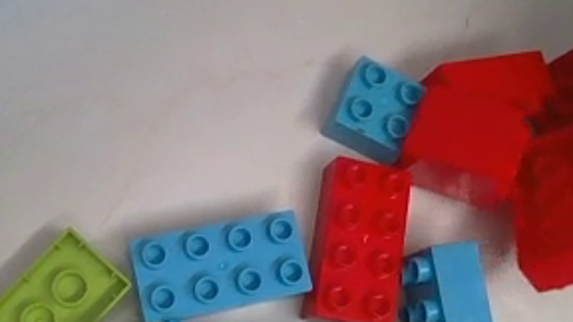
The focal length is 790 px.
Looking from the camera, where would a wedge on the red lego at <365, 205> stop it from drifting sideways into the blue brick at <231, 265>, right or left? Left.
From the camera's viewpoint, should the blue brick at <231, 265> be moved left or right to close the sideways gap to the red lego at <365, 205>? Right.
